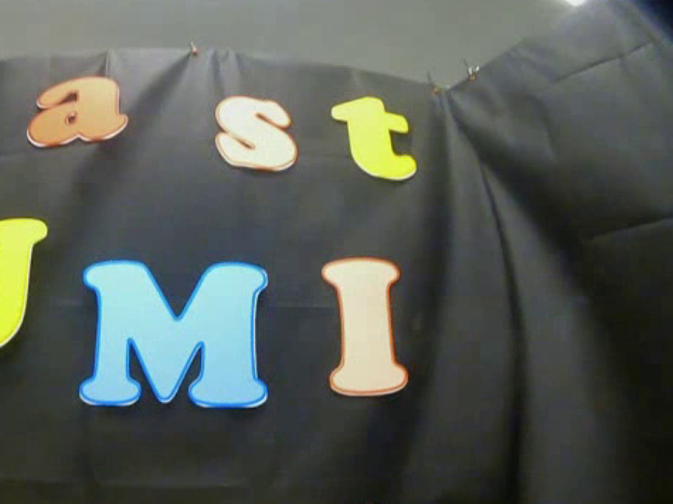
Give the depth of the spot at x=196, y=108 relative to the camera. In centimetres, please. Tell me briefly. Close to 103.3cm.
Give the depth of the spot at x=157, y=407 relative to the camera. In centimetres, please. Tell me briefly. Close to 74.3cm.
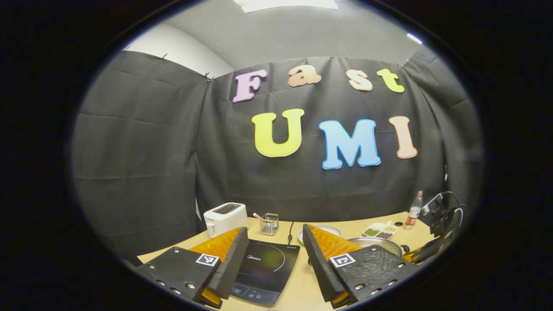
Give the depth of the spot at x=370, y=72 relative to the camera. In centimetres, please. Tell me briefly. Close to 71.4cm.
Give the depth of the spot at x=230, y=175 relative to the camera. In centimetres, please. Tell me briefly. Close to 91.9cm.
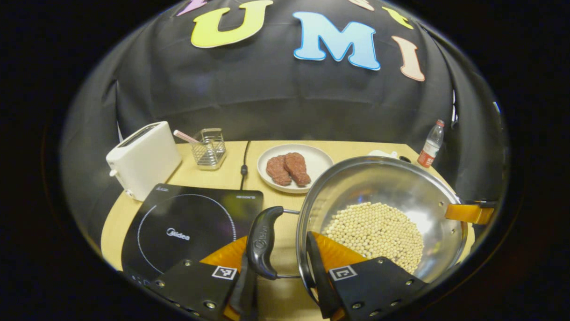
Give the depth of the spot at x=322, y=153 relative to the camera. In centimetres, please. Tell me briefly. Close to 46.2cm.
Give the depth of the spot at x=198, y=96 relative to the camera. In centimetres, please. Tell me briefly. Close to 46.7cm.
